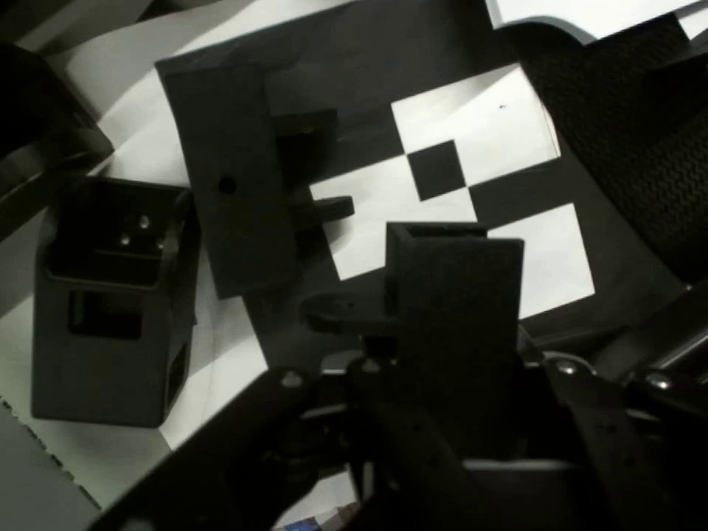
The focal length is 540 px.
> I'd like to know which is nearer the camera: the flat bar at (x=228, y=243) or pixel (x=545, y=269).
The flat bar at (x=228, y=243)
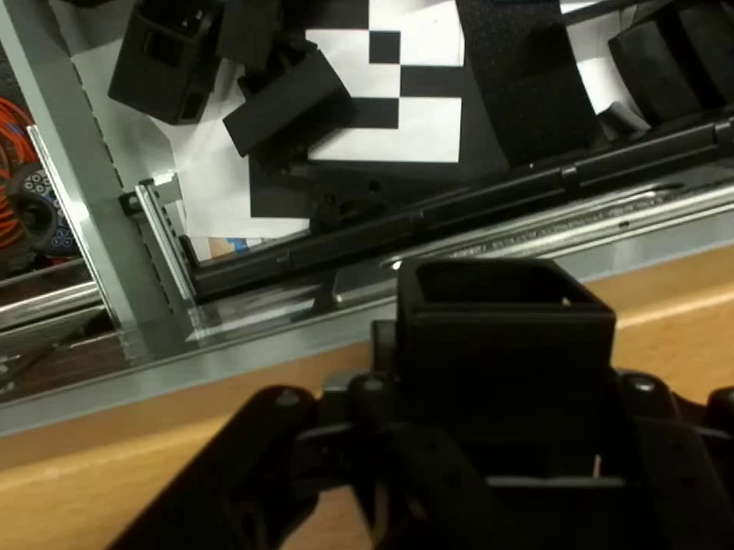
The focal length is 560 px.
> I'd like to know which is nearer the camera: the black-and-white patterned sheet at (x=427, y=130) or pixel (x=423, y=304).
Pixel (x=423, y=304)
